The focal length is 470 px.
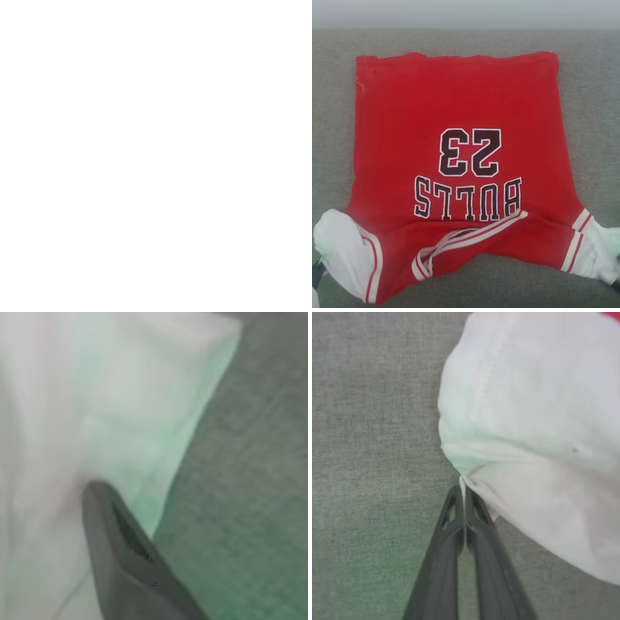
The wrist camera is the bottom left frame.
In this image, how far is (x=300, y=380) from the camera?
0.097m

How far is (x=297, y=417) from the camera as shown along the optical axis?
98 mm

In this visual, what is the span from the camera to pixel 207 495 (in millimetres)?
99

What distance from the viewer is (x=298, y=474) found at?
0.099 meters

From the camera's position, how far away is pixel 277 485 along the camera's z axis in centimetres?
9.9

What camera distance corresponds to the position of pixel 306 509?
0.327 ft

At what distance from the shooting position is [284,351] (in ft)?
0.318

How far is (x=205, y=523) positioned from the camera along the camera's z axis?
0.099m

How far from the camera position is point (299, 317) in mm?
96
